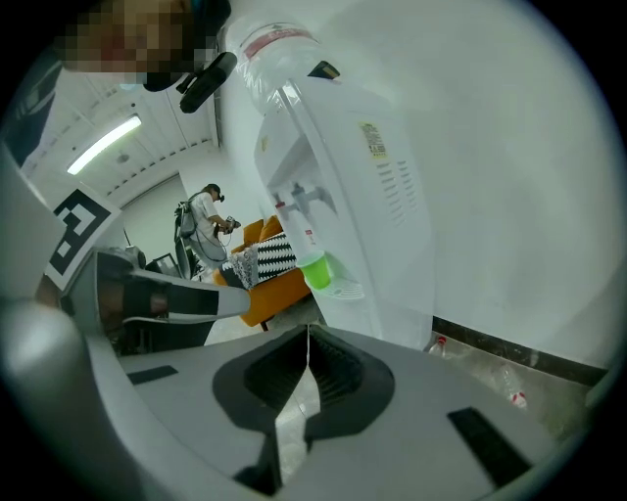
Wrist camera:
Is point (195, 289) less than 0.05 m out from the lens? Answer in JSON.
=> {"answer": false}
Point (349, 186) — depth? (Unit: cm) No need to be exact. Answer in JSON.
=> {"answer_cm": 19}
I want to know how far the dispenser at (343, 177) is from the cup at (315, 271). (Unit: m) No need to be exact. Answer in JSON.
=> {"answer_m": 0.20}
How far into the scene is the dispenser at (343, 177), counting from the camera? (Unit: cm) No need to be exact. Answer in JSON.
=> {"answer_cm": 18}
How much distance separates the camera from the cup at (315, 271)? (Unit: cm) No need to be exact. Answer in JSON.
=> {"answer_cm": 32}
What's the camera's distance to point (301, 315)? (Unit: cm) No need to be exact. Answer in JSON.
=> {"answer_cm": 98}
